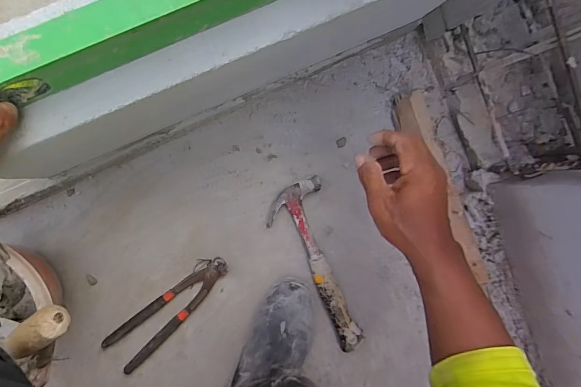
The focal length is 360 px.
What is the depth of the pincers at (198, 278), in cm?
55.1
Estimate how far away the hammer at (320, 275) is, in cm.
56.1
